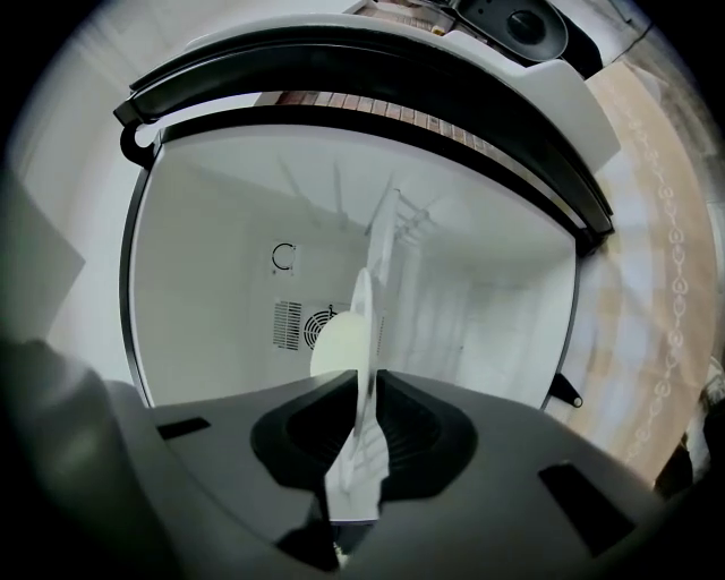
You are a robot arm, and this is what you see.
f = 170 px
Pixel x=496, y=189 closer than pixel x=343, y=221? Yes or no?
yes

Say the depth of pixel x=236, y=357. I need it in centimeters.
27.1 centimeters

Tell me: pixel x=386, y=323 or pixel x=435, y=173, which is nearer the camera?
pixel x=435, y=173

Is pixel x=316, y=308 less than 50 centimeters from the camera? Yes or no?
yes

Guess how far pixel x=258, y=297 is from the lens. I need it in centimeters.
27.0 centimeters

